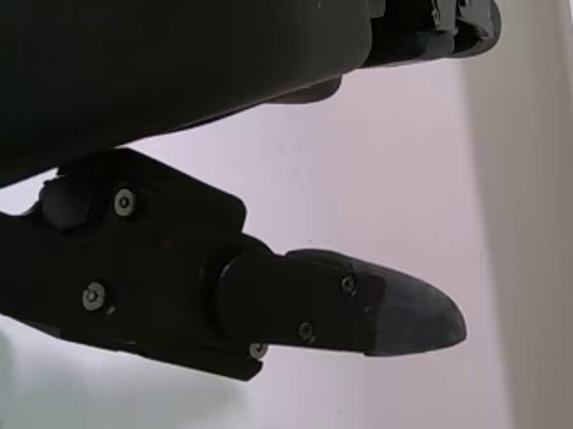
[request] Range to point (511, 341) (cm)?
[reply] ~52.2 centimeters
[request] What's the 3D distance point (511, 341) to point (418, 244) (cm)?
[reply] ~10.2 centimeters
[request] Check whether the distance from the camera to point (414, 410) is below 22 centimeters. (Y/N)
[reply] N
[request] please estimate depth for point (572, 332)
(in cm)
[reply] ~51.1 centimeters
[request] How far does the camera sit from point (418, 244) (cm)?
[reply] ~53.8 centimeters
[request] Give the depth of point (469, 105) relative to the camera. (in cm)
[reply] ~52.9 centimeters
